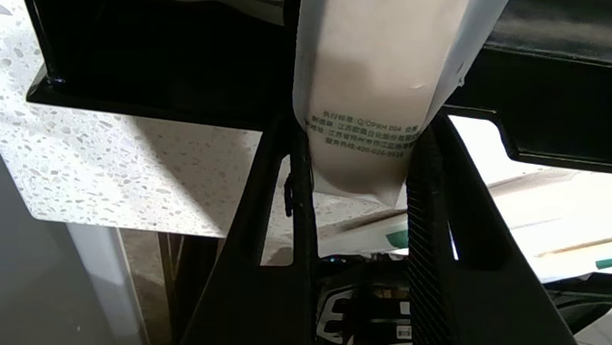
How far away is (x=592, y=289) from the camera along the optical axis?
1.361 feet

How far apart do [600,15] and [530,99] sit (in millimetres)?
35

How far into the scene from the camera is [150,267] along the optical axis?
0.767m

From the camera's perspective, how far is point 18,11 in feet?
0.570

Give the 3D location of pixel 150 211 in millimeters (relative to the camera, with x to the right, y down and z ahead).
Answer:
(-84, 21, 280)

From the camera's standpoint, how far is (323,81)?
104 millimetres

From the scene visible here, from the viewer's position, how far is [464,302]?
78 mm

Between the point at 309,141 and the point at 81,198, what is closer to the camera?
the point at 309,141

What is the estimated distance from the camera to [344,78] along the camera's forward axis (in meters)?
0.101

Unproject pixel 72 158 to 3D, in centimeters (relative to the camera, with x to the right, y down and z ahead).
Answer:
(-11.0, -0.7, 24.2)

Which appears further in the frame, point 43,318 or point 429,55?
point 43,318

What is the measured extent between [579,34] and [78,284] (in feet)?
2.517

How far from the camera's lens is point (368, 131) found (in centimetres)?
11.1

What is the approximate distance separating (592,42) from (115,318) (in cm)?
86.0

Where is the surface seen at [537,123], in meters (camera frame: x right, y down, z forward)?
(0.069, -0.015, 0.147)

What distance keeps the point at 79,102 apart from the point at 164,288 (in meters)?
0.747

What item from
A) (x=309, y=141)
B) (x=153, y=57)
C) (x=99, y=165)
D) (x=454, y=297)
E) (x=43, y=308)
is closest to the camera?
(x=454, y=297)

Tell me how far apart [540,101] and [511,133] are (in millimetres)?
19

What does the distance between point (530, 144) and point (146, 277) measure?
0.737 m

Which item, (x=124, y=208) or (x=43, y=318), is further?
(x=43, y=318)

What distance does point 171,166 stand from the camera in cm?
24.6

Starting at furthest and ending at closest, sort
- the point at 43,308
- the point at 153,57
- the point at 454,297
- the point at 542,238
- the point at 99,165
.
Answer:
the point at 43,308 → the point at 542,238 → the point at 99,165 → the point at 153,57 → the point at 454,297

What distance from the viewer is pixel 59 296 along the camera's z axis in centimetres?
79.9
